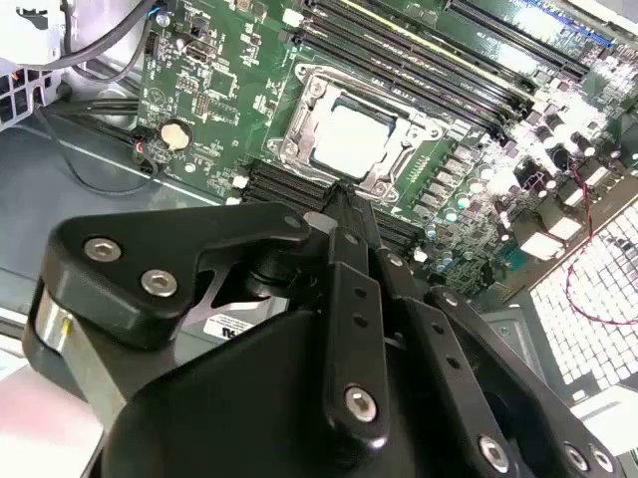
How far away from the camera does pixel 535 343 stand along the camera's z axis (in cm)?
26.0

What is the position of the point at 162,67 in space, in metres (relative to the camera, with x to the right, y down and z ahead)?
(-0.082, -0.089, 0.207)

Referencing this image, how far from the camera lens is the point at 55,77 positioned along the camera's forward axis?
220 millimetres

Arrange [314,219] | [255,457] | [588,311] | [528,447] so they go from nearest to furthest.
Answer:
[255,457], [528,447], [314,219], [588,311]

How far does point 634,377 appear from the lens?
0.202 m

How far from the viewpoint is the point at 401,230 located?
24.6 cm

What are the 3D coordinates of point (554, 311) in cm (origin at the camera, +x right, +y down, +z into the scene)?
(15.4, 4.9, 25.4)

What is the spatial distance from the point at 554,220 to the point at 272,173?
0.175 meters

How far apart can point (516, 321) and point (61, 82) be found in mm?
321

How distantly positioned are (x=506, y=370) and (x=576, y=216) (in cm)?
18.5

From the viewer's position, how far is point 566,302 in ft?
0.819

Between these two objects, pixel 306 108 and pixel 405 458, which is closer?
pixel 405 458

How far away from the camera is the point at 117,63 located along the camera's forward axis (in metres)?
0.211

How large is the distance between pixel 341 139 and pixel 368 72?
0.125ft

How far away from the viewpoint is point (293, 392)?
0.070 m

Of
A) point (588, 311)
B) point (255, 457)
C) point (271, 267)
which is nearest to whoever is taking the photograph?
point (255, 457)

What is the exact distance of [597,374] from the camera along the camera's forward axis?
0.222 m

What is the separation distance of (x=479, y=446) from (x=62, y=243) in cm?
8.1

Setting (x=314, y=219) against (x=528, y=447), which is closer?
(x=528, y=447)

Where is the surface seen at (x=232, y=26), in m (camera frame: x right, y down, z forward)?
(-0.043, -0.106, 0.198)

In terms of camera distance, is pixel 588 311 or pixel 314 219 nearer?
pixel 314 219

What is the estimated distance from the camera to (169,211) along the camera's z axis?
9.3 centimetres

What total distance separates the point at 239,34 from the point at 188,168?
0.261 ft
